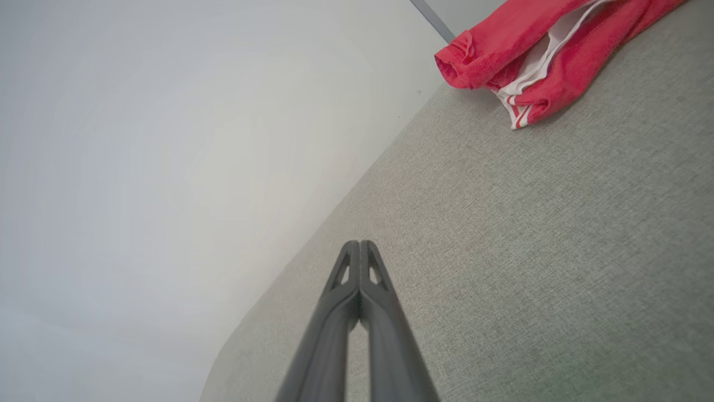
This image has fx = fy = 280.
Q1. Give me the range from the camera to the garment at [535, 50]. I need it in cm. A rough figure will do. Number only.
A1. 21

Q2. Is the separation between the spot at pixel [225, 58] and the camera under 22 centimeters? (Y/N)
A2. N

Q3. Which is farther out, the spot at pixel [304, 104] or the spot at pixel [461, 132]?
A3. spot at pixel [304, 104]

